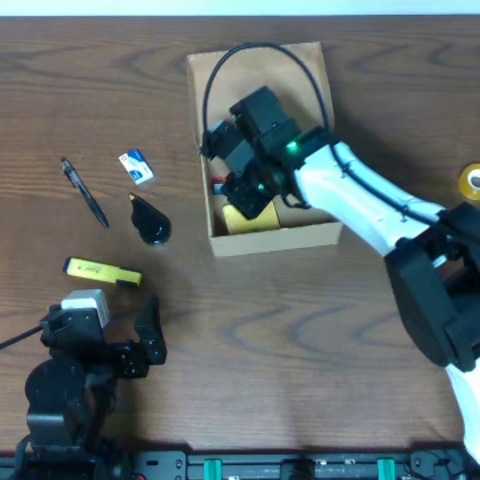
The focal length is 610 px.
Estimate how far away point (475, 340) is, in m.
0.539
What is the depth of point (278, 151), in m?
0.678
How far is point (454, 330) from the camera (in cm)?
53.0
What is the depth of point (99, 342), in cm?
71.2
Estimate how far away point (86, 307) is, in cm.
78.5
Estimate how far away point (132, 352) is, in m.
0.694
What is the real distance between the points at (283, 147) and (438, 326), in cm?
27.2
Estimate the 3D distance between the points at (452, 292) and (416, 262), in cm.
6.4
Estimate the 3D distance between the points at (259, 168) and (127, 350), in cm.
27.7
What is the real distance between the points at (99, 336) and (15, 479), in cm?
17.2
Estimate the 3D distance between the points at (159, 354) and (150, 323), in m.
0.045
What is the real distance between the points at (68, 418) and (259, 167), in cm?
37.5
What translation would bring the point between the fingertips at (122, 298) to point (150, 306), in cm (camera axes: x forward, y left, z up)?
-4.0, -4.5, -0.6
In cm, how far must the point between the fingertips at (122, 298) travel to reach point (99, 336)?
8.4
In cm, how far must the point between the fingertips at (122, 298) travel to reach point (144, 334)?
9.3
